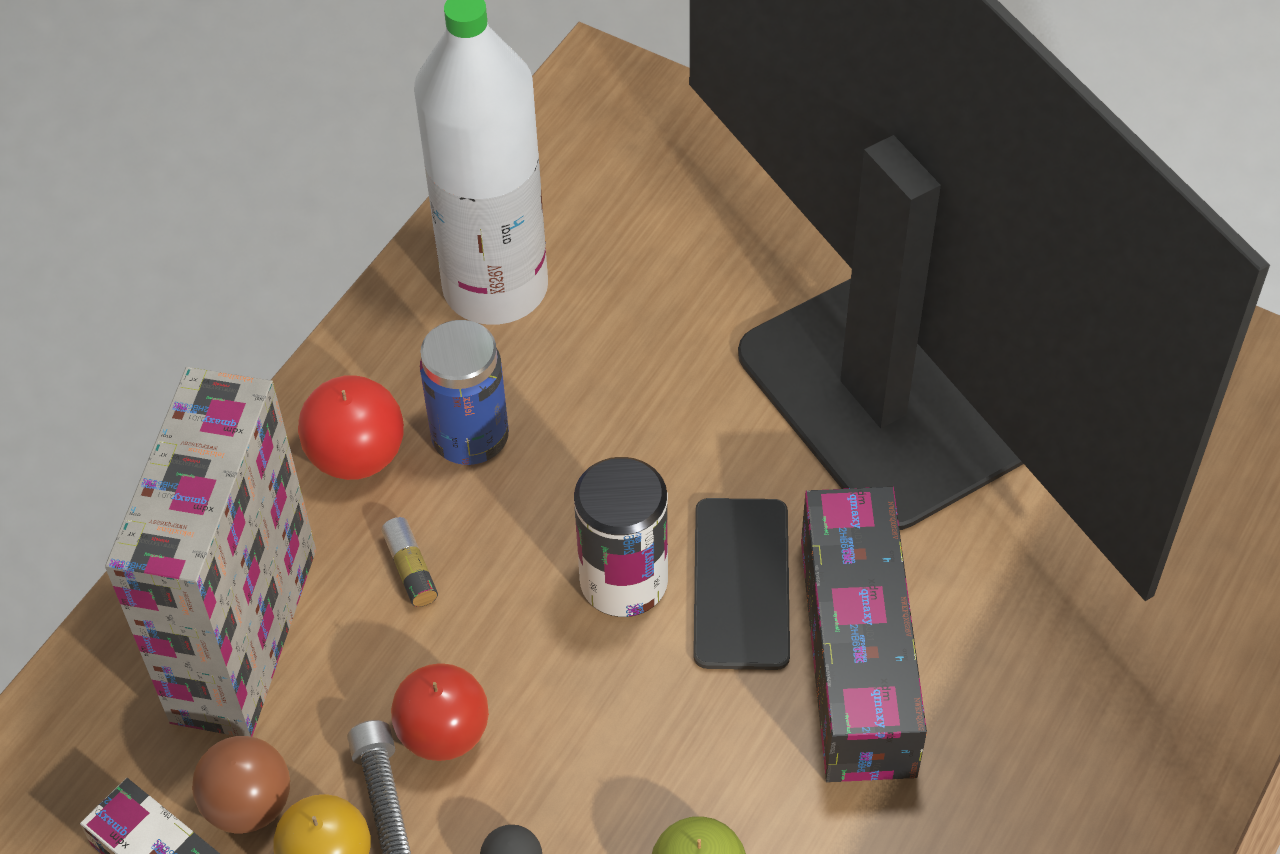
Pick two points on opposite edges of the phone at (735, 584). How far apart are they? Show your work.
Real size ≈ 6.9 cm
Edges: (695, 584), (788, 584)
Size in the image = 788 - 695 = 93 px
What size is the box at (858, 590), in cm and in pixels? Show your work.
Real size ≈ 21.2 cm
Edges: (848, 489), (878, 779)
Size in the image = √((878 - 848)² + (779 - 489)²) = 292 px
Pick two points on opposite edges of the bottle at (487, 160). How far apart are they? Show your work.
Real size ≈ 8.5 cm
Edges: (425, 166), (538, 156)
Size in the image = √((538 - 425)² + (166 - 156)²) = 113 px
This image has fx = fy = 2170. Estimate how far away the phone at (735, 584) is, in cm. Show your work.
Distance from the camera = focal length · real size / size in the image = 2170 · 6.9 / 93 = 161.0 cm
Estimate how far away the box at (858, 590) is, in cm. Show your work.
Distance from the camera = focal length · real size / size in the image = 2170 · 21.2 / 292 = 157.5 cm
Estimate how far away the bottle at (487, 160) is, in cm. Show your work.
Distance from the camera = focal length · real size / size in the image = 2170 · 8.5 / 113 = 163.2 cm
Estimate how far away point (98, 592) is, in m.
1.628
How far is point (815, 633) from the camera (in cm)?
155.8
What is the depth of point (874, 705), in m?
1.483
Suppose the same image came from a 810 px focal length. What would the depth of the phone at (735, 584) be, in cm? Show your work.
Distance from the camera = focal length · real size / size in the image = 810 · 6.9 / 93 = 60.1 cm
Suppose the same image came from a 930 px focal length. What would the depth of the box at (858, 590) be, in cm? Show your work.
Distance from the camera = focal length · real size / size in the image = 930 · 21.2 / 292 = 67.5 cm
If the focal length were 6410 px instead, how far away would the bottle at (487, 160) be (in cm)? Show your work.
Distance from the camera = focal length · real size / size in the image = 6410 · 8.5 / 113 = 482.2 cm
